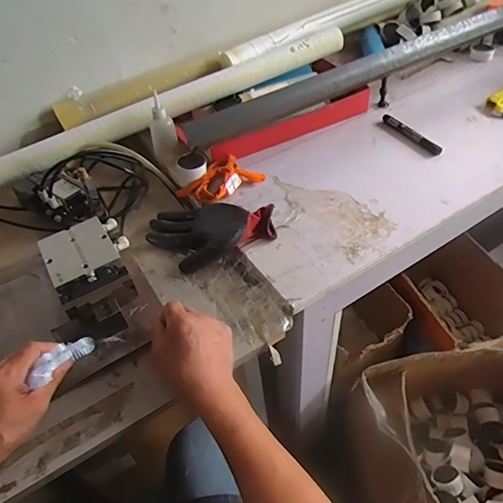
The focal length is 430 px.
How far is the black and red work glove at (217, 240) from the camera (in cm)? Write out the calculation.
Endpoints: (147, 241), (271, 220)
True size ≈ 19.4 cm
Apparent size = √((271 − 147)² + (241 − 220)²) = 126 px
Depth = focal length × true size / apparent size = 430 × 19.4 / 126 = 66.2 cm
